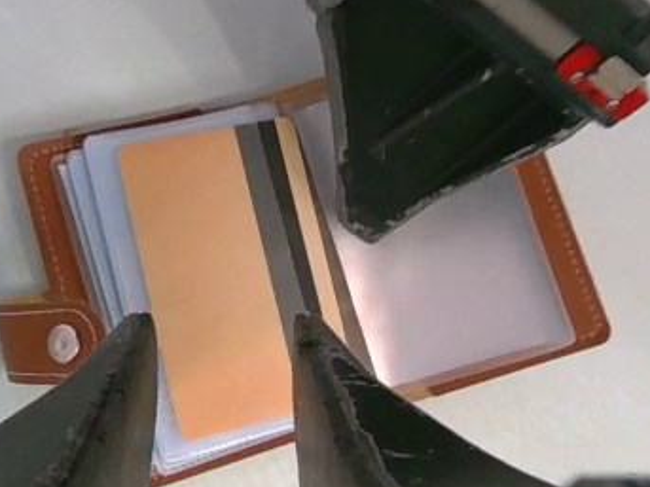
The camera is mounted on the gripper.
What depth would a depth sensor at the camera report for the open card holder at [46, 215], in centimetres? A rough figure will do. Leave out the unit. 22
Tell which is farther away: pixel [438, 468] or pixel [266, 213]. pixel [266, 213]
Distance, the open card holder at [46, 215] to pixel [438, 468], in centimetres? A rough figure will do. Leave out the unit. 17
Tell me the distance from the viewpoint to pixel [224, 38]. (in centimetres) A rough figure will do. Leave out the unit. 26
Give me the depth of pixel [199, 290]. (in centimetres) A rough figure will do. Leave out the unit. 23
